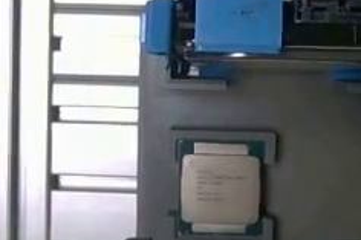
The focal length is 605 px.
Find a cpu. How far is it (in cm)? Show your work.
Pixel: (220, 187)
Opposite edges: (181, 193), (260, 195)
Size in pixels = √((260 - 181)² + (195 - 193)²) = 79 px
Physical size ≈ 4.2 cm
Distance = focal length · physical size / size in pixels = 605 · 4.2 / 79 = 32.2 cm
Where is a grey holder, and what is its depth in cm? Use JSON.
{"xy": [348, 175], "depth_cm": 33.4}
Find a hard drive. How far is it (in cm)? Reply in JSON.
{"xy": [315, 28], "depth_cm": 18.4}
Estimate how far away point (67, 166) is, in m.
0.346
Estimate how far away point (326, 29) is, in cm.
18.4
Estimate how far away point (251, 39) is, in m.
0.178
